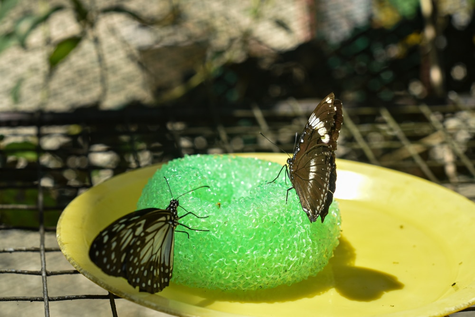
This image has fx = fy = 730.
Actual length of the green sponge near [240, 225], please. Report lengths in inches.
4.0 inches.

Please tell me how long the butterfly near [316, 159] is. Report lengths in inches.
2.7 inches.

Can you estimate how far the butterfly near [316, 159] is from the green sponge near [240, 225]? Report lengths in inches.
2.2 inches.

